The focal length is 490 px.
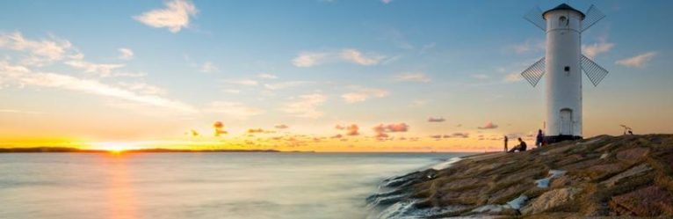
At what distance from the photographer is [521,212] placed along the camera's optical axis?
9.03m

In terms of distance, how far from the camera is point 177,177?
46.3 meters

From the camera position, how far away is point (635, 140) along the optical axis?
15.2 metres

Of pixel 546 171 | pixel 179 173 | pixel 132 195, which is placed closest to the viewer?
pixel 546 171

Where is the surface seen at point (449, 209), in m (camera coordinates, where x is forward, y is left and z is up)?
(11.19, -2.60, -2.31)

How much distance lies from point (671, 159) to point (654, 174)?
1347mm

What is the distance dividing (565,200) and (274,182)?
28455 mm

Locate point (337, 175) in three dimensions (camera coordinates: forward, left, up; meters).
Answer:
(42.94, -0.12, -5.83)

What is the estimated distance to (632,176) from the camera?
9.06 meters

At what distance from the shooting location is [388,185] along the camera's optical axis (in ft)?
78.6

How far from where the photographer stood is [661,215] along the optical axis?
22.4 ft

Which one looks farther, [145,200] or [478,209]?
[145,200]

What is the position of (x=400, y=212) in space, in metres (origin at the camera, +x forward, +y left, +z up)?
(12.69, -1.67, -2.69)

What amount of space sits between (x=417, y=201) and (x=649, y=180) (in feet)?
19.3

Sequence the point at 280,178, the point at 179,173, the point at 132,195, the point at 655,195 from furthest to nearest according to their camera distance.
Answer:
the point at 179,173, the point at 280,178, the point at 132,195, the point at 655,195

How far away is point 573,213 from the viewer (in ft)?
26.1

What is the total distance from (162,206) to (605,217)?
64.4 ft

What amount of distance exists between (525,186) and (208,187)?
25.0 m

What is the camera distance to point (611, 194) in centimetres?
826

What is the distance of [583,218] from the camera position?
23.2ft

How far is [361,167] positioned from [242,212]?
4255 cm

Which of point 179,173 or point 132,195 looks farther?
point 179,173
